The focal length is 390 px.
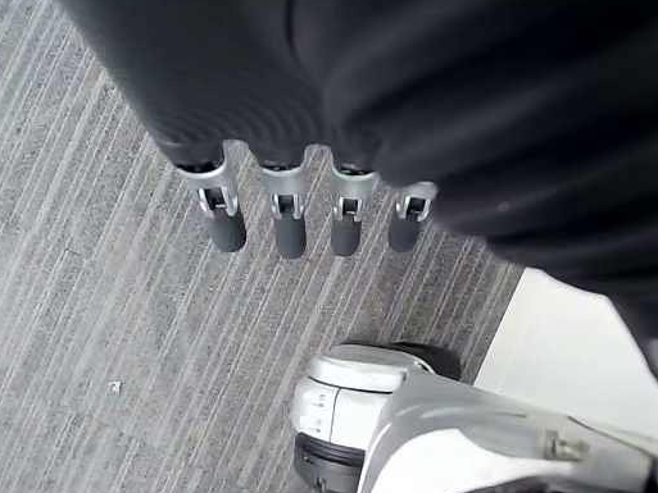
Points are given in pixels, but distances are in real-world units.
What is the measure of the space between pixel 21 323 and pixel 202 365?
272mm

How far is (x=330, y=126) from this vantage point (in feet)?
0.264

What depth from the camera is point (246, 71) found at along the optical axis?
7.0 centimetres

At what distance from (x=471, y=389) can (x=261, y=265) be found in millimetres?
429

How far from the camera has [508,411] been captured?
0.440ft

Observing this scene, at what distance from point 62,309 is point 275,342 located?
1.031 feet

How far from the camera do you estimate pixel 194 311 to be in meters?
0.583

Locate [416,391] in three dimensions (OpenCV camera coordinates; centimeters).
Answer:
(5.4, 8.9, 23.2)

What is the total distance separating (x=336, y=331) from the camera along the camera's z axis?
559 mm

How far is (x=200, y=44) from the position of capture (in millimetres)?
130

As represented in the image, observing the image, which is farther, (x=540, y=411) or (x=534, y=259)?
(x=540, y=411)

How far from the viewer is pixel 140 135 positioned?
61.3 cm

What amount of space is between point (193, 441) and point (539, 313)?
1.675 feet

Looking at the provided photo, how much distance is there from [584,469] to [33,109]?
0.776m

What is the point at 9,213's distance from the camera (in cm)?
61.7

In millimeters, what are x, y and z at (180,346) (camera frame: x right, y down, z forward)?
(-214, 146, 581)

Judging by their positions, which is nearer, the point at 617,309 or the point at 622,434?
the point at 617,309

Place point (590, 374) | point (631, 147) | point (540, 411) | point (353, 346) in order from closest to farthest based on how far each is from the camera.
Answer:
point (631, 147) < point (540, 411) < point (590, 374) < point (353, 346)

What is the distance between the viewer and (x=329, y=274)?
56.9 cm

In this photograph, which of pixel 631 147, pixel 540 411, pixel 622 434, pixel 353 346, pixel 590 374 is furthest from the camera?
pixel 353 346

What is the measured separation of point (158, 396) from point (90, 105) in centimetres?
44.0

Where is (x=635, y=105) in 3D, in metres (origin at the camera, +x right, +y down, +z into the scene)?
(0.048, -0.022, 0.057)
